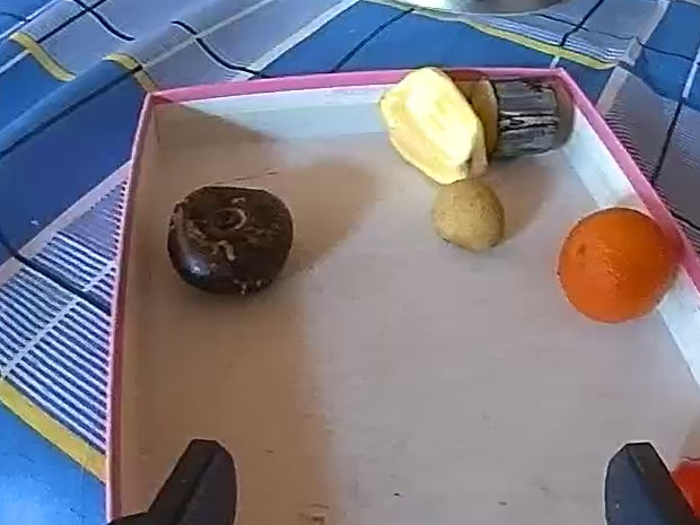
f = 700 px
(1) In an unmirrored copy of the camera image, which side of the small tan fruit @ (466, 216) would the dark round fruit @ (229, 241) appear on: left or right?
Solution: left
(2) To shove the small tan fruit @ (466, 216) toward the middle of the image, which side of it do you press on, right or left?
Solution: right
